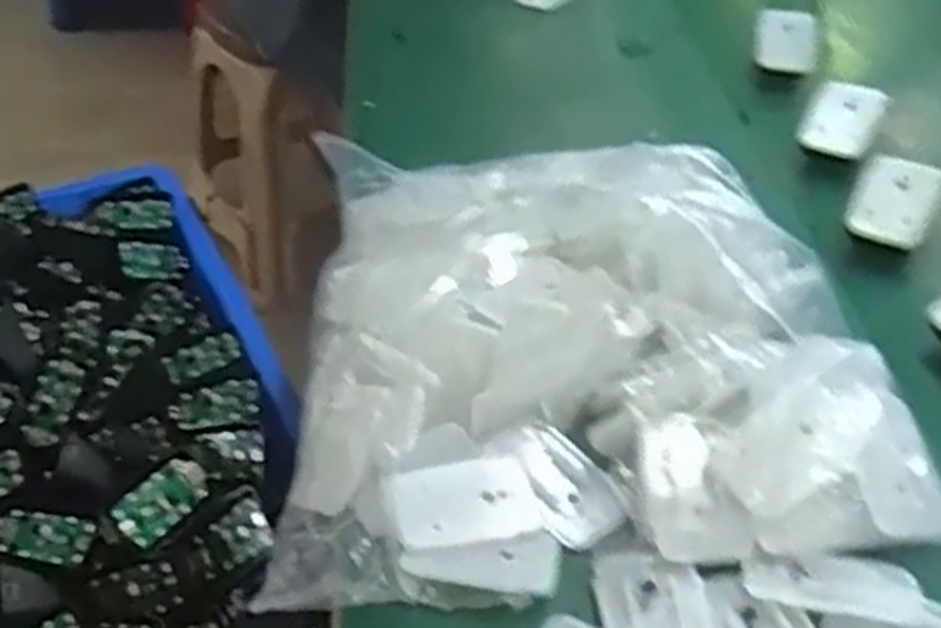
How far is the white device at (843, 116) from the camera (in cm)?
75.9
